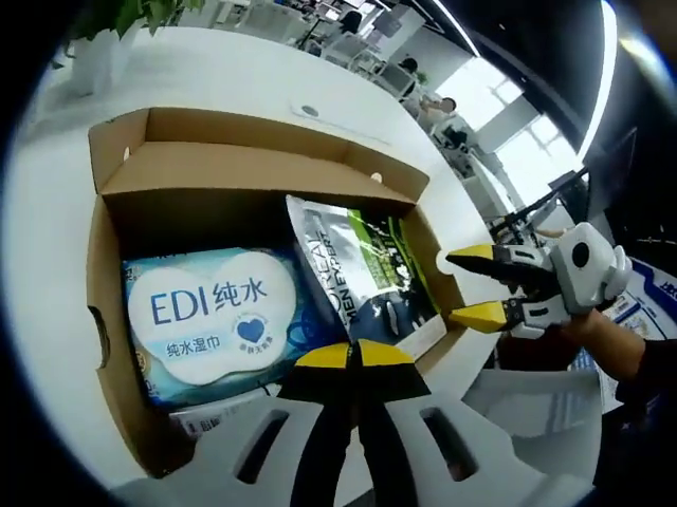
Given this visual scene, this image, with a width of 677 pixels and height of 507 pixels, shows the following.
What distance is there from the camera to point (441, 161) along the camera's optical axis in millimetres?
818

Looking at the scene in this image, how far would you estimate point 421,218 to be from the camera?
24.3cm

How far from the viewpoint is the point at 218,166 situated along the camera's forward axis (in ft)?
0.48

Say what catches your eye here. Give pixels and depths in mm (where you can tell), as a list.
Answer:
- open brown cardboard shoe box (111, 211)
- silver-and-green foil pouch (365, 269): 164 mm

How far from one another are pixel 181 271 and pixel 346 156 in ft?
0.96

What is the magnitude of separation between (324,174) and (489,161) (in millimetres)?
4851

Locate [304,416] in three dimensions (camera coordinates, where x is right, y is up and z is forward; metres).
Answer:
(-0.013, -0.050, 0.050)

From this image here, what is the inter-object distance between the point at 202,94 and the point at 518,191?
4979 mm

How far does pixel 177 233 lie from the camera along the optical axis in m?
0.12

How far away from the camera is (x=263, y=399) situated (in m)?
0.06

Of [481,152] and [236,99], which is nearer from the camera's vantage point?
[236,99]

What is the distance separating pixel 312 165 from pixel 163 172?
174mm

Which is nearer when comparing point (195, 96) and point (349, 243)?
point (349, 243)

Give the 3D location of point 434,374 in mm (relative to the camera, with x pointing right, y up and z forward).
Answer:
(121, -183, 264)

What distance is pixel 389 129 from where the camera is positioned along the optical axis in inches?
24.54

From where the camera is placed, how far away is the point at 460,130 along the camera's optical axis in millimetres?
3775

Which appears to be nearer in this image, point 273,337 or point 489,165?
point 273,337

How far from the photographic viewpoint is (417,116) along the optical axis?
9.324ft
